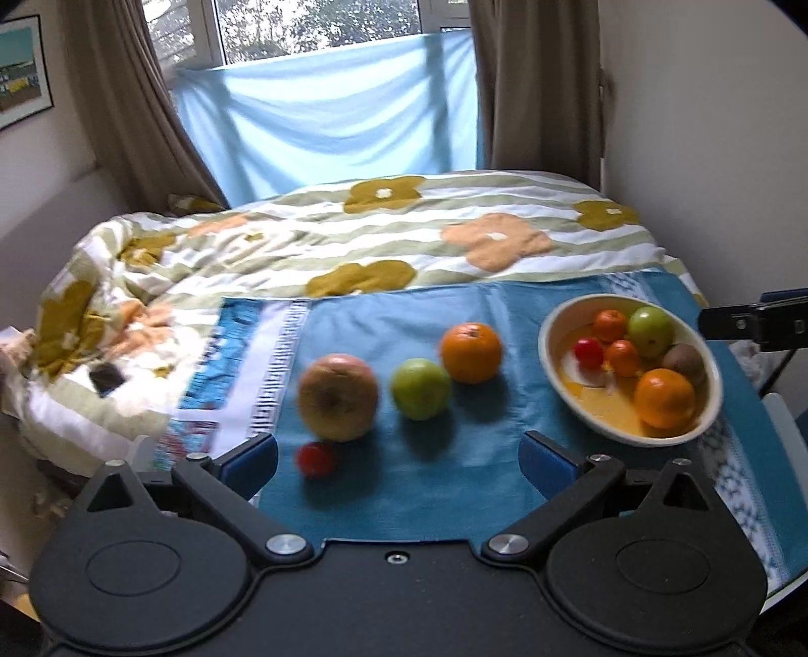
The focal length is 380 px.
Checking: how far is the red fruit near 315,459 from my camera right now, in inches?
Estimated at 11.5 in.
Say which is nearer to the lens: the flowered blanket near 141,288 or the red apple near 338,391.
The red apple is the nearer one.
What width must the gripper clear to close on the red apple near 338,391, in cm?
About 6.5 cm, judging by the image.
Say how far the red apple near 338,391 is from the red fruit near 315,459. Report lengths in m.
Straight line: 0.060 m.
